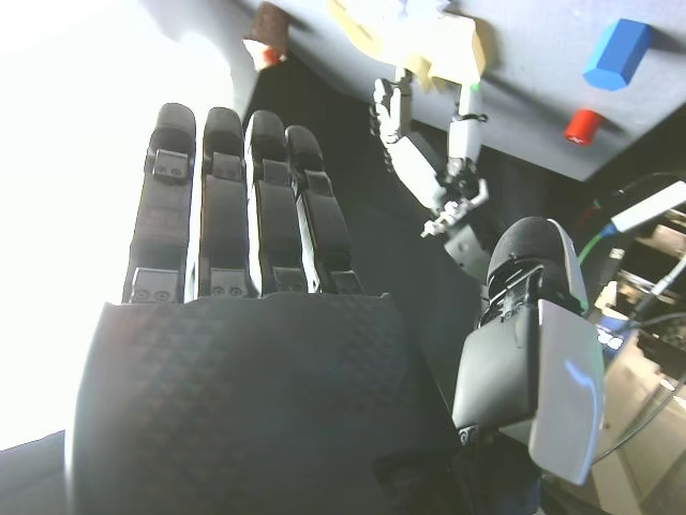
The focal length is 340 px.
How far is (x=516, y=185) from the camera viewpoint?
0.839 metres

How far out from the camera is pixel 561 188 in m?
0.795

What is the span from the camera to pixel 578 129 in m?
0.383

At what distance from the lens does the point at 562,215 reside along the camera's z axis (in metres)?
0.793

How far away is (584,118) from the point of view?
37.8 cm

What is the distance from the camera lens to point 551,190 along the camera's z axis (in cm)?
80.6

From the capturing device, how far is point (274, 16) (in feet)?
1.651
